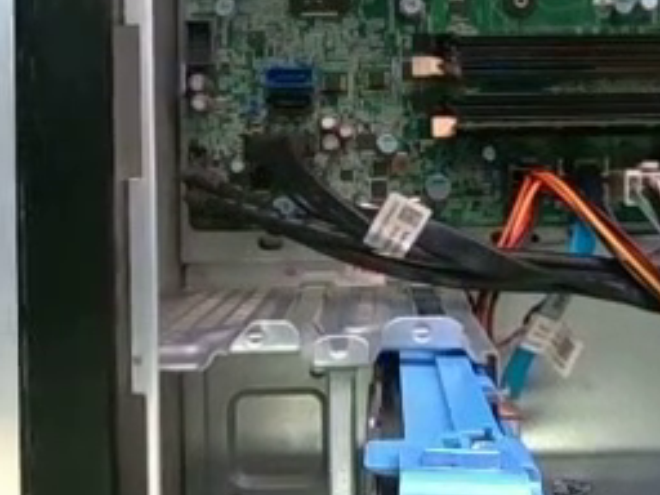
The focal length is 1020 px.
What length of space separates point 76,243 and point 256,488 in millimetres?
201

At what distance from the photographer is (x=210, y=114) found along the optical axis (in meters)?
0.361

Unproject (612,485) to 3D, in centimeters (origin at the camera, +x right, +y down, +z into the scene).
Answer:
(10.6, 8.9, 38.6)

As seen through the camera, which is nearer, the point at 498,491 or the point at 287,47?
the point at 498,491

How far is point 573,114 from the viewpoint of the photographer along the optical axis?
0.347m

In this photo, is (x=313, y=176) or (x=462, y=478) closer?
(x=462, y=478)

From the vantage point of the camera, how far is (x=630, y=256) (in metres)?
0.310

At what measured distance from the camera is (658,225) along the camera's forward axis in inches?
12.63

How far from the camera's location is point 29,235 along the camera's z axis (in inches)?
8.22

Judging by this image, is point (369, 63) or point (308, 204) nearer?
point (308, 204)

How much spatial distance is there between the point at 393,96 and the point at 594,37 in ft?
0.243

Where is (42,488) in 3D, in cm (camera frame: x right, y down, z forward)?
(-5.7, 4.8, 21.3)

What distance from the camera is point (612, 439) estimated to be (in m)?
0.385

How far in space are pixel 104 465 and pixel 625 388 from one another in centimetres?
23.2

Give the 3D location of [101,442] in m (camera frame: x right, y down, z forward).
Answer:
(-0.045, 0.039, 0.212)

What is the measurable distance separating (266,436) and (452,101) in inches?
5.57

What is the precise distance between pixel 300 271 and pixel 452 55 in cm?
9.5

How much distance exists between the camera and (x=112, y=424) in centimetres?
21.3

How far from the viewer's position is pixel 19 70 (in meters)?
0.207

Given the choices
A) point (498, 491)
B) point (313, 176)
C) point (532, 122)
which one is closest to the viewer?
point (498, 491)

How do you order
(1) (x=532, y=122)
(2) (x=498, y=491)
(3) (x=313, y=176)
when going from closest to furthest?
(2) (x=498, y=491) < (3) (x=313, y=176) < (1) (x=532, y=122)

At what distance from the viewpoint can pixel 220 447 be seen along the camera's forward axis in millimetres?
387

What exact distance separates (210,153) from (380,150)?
2.36 inches
